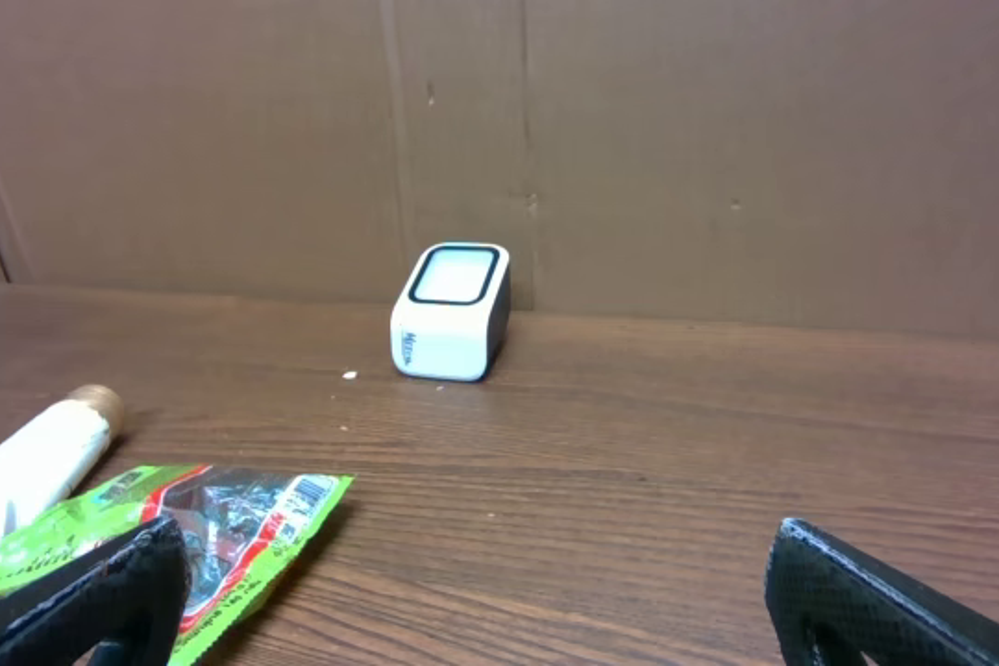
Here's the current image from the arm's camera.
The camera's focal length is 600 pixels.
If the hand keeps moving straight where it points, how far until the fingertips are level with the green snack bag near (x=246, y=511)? 20 centimeters
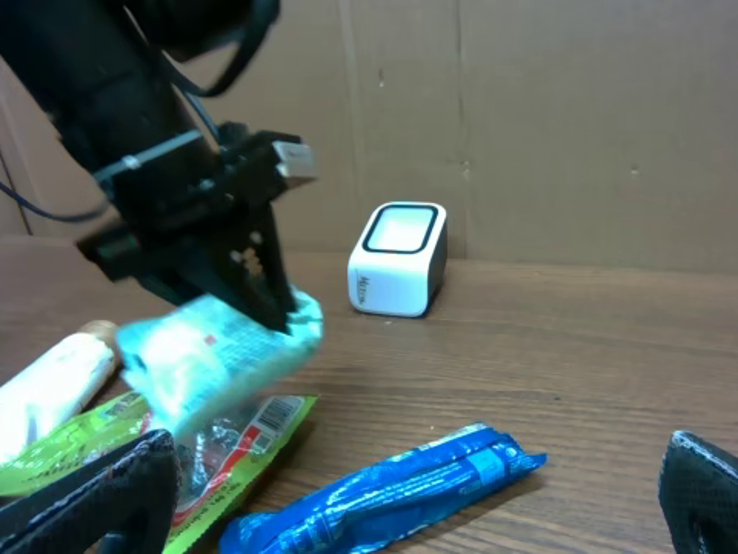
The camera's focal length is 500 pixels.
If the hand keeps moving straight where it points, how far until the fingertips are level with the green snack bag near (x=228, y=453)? 18 centimeters
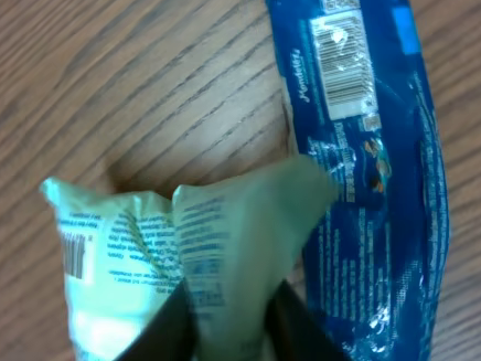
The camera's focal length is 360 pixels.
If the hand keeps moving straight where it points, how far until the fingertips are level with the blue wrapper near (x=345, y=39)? 7 centimeters
